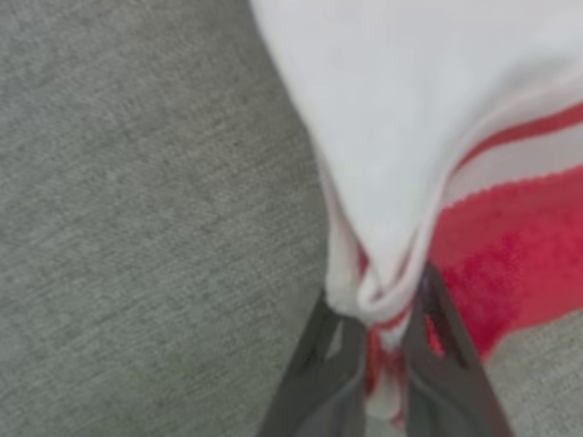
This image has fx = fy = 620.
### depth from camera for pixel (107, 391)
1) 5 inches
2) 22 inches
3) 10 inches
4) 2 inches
1

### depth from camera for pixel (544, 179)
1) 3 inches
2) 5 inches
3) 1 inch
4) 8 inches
2

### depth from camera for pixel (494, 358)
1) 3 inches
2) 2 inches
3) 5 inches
3

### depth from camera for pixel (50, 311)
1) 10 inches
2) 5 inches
2

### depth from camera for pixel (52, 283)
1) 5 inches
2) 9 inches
1

